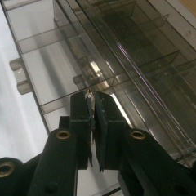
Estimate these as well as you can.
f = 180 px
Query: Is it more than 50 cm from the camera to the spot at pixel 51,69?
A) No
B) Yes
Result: A
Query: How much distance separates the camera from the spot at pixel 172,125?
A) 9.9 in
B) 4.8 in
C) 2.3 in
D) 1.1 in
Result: B
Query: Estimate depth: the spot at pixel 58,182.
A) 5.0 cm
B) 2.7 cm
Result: A
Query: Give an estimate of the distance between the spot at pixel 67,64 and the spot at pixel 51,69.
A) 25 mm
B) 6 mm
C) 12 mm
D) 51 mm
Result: A
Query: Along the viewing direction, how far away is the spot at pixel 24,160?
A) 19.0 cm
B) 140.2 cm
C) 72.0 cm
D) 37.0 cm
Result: A
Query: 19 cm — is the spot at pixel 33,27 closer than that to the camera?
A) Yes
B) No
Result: B
